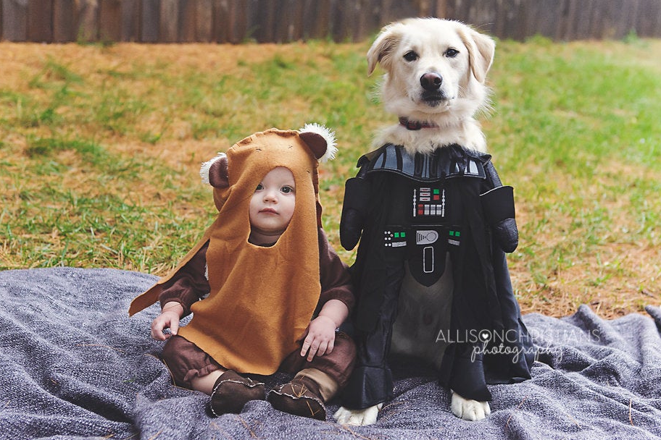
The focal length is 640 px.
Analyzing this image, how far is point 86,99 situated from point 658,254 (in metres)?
4.58

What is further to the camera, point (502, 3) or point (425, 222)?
point (502, 3)

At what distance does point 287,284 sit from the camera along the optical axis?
230 centimetres

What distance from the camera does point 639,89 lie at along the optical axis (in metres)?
8.35

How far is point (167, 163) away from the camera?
189 inches

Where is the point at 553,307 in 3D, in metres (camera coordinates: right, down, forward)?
(1.22, 0.48, 3.51)

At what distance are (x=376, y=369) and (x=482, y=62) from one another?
1216mm

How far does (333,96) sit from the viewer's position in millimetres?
6466

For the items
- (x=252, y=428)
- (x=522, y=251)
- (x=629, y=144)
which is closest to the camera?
(x=252, y=428)

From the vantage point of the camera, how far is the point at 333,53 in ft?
24.4

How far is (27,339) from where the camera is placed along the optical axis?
242cm

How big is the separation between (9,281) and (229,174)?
4.34 feet

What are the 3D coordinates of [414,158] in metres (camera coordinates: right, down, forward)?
(0.30, -0.22, 2.30)

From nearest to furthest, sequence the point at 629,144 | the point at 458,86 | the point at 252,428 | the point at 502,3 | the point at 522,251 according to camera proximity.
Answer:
1. the point at 252,428
2. the point at 458,86
3. the point at 522,251
4. the point at 629,144
5. the point at 502,3

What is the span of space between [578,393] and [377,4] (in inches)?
253

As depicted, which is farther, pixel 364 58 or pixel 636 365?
pixel 364 58

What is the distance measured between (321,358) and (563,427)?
2.84 feet

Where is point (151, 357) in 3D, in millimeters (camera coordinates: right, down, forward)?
(-679, 524, 2436)

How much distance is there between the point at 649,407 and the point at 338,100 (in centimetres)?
465

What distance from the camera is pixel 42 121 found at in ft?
16.4

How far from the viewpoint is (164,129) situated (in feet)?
17.2

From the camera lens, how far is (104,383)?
2.29 m
